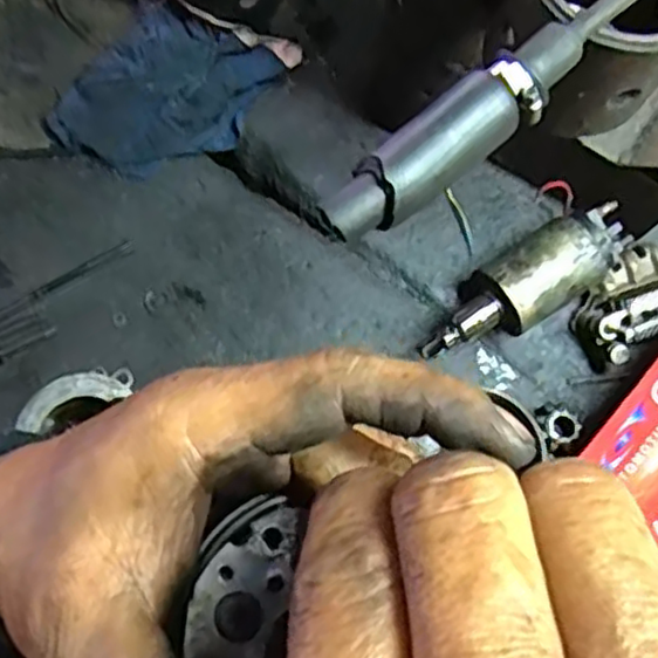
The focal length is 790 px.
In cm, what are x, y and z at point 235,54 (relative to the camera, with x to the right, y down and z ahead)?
(-6.7, -19.8, 55.6)

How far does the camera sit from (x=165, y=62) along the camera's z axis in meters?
0.55

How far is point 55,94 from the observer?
55.0 cm

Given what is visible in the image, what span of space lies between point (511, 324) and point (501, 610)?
403 mm

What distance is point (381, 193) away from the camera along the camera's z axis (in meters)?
0.30

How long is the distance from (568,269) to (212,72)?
28.4 centimetres

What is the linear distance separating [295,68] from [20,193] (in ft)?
0.72

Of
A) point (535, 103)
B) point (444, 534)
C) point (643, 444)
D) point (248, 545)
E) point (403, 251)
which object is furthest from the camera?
point (403, 251)

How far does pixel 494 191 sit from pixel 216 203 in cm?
19.9

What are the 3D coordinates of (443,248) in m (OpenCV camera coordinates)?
(0.079, -0.056, 0.542)

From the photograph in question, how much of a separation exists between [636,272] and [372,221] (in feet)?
0.97

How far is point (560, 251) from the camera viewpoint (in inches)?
19.51

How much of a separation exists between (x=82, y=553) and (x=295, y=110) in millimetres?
452

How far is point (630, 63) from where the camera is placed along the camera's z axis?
34.3 cm

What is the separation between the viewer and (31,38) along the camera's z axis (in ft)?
1.83

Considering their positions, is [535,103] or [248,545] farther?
[535,103]

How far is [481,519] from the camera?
0.427 ft

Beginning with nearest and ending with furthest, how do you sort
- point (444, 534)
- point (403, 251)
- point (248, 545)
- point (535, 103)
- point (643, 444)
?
point (444, 534) → point (248, 545) → point (535, 103) → point (643, 444) → point (403, 251)

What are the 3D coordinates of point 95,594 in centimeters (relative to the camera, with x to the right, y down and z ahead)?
(-5.5, 6.2, 18.5)

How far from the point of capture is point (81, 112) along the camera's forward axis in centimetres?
54.6

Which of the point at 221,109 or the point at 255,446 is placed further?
the point at 221,109

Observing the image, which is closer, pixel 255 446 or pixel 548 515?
pixel 548 515

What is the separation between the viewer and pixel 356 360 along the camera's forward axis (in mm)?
186
